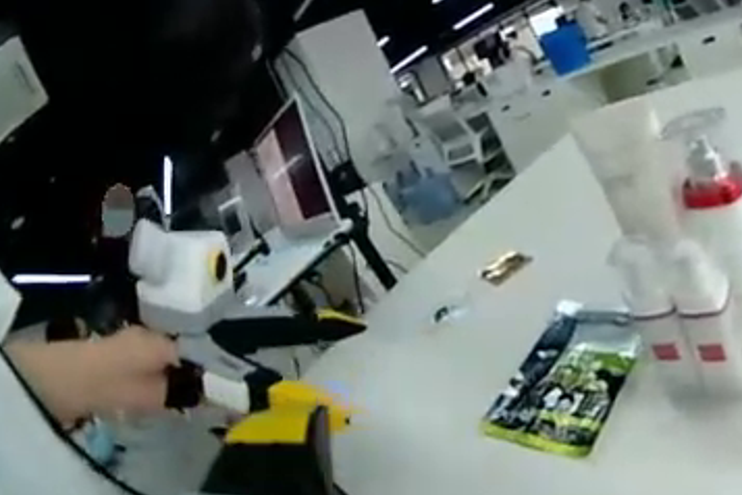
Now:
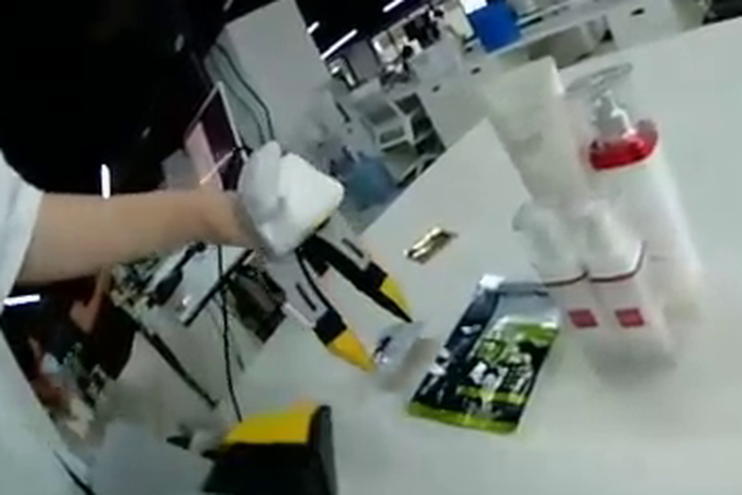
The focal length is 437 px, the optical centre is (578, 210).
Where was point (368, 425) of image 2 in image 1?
[435, 440]
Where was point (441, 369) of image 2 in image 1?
[514, 391]
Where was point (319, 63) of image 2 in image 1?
[388, 77]
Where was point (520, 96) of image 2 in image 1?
[615, 134]
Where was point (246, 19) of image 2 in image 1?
[316, 30]
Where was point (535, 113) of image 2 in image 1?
[629, 152]
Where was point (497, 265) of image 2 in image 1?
[574, 291]
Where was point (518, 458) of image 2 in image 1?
[589, 481]
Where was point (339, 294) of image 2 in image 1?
[410, 309]
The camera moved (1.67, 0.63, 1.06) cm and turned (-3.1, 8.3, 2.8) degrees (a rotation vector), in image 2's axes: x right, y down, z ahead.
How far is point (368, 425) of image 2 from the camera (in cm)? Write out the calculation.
Same point in image 1: (435, 440)
Lens distortion: too large to triangulate
Depth ≈ 30.6 cm
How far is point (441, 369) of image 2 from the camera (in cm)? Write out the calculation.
Same point in image 1: (514, 391)
Lens distortion: too large to triangulate
Depth ≈ 33.3 cm
